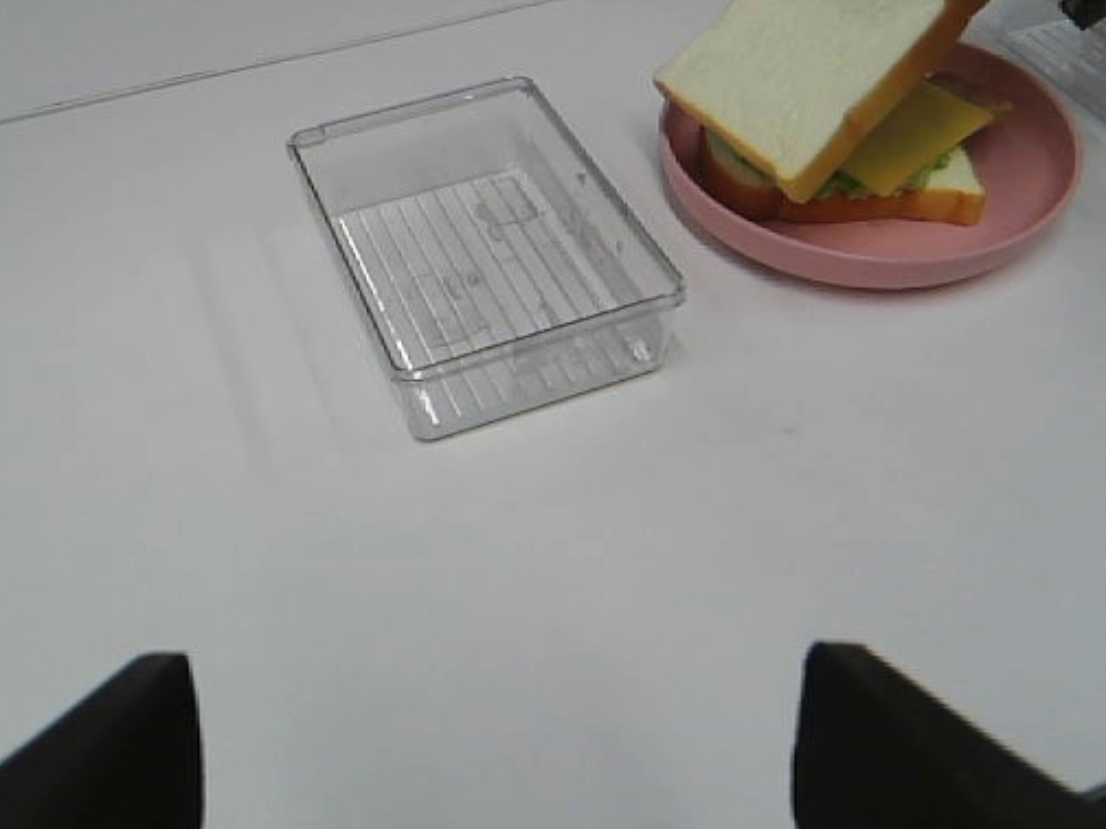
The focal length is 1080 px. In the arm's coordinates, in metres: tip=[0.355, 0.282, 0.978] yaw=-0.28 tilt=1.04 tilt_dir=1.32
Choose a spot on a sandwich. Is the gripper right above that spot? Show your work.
Sandwich: pixel (828, 115)
Going straight down, the gripper lands: below the picture
Gap right in the picture: about 0.147 m
Gap up in the picture: about 0.371 m
Picture right, in the arm's axes = (cos(yaw), sin(yaw)) = (cos(-0.28), sin(-0.28)) = (0.961, -0.276)
Picture up, in the arm's axes = (-sin(yaw), cos(yaw)) = (0.276, 0.961)
Move = gap right * picture right + gap up * picture up = 0.147 * (0.961, -0.276) + 0.371 * (0.276, 0.961) = (0.244, 0.316) m
New position = tip + move = (0.355, 0.282) + (0.244, 0.316) = (0.599, 0.598) m
Length of the move = sqrt(0.244^2 + 0.316^2) = 0.399 m
Lined up (within 0.02 m)? 0.399 >= 0.02, so no
